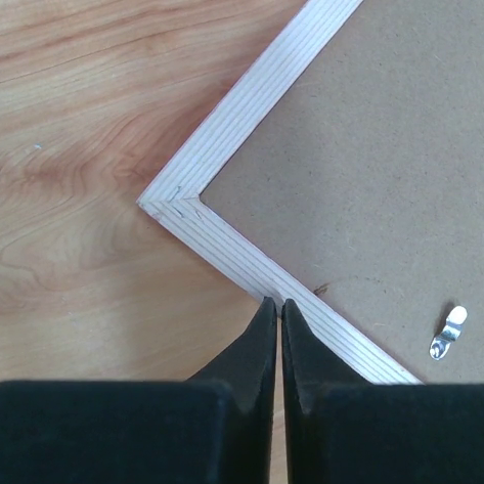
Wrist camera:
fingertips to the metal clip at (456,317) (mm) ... 81
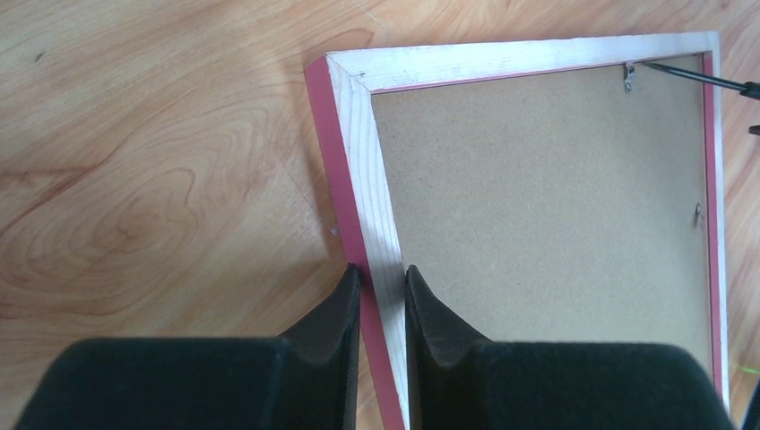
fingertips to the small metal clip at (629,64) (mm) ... 212
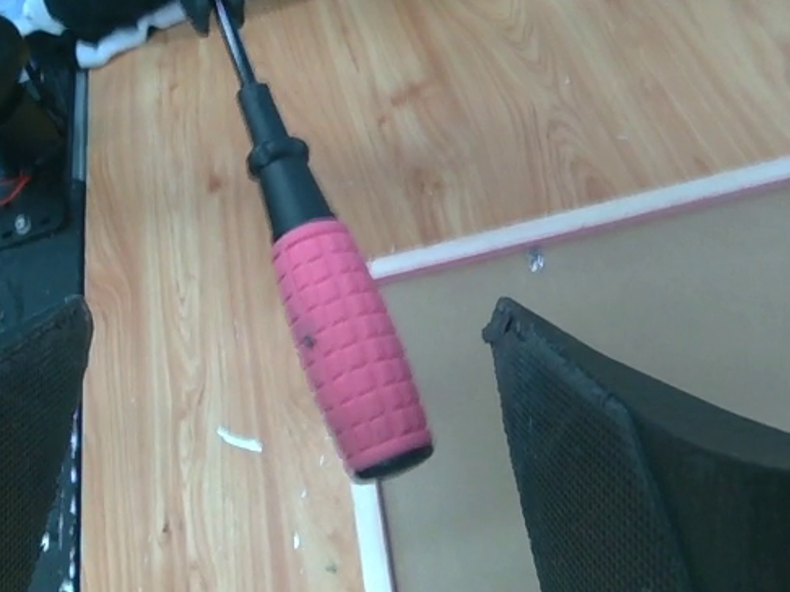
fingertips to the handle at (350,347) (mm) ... 16
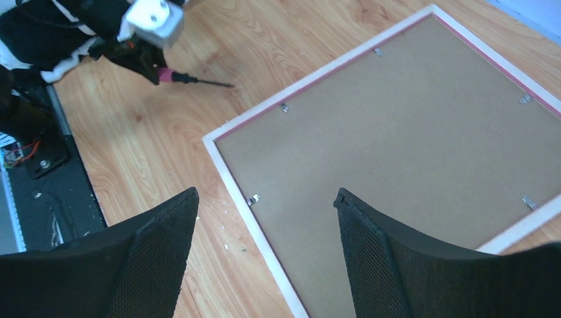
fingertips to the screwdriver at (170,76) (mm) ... 356
